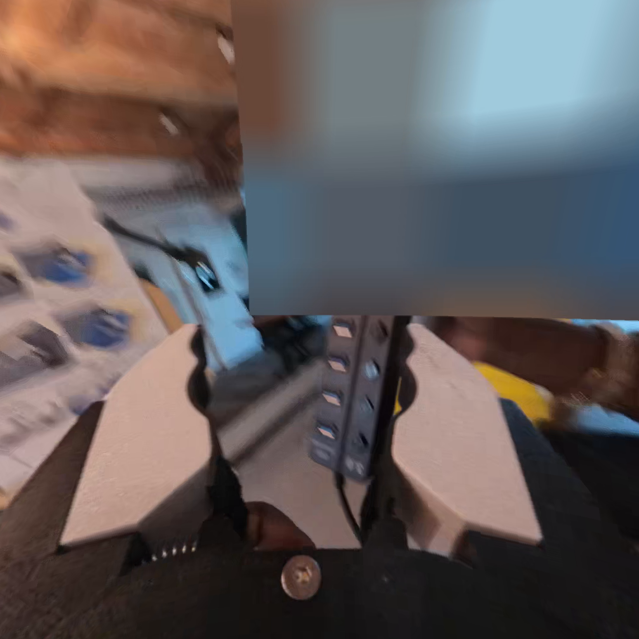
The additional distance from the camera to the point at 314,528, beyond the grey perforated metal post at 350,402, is 20.6 centimetres.
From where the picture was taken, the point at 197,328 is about 11.8 centimetres away.
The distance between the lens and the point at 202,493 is 6.4 centimetres.
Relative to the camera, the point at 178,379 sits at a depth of 9.1 centimetres.
